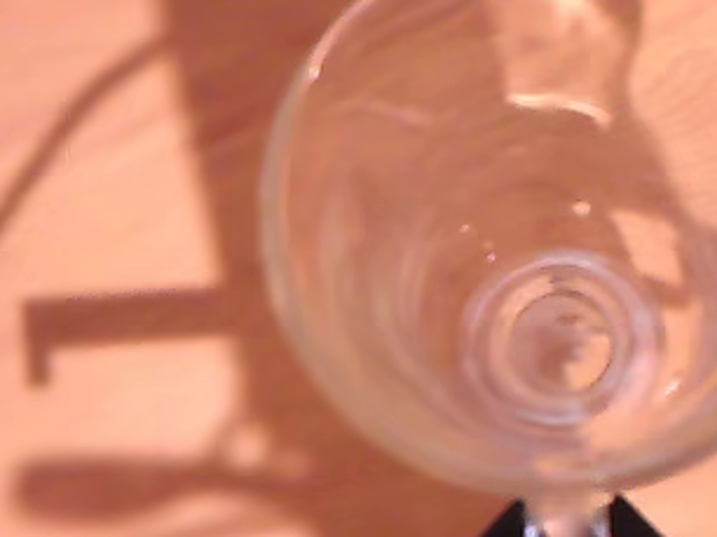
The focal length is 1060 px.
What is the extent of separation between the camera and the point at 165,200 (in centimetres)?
25.5

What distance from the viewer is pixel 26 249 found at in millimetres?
257

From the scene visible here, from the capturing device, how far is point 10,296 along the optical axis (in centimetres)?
25.7

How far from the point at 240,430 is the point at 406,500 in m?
0.042

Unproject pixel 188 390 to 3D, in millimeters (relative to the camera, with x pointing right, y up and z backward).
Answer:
(-38, -28, -253)

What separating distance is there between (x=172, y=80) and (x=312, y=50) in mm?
33

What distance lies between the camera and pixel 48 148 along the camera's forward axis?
257 mm

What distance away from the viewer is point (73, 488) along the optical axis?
25.4 cm

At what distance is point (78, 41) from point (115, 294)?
0.058 meters

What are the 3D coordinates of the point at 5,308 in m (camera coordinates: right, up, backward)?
(-0.078, -0.009, -0.257)

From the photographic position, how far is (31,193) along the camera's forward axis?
257 millimetres

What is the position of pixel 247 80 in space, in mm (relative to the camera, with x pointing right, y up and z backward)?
(-25, 43, -255)

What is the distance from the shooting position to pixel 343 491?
9.82 inches

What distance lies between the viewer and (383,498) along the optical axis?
0.249 meters

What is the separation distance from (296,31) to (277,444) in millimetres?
96

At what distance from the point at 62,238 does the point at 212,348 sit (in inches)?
1.63

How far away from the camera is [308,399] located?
9.86 inches
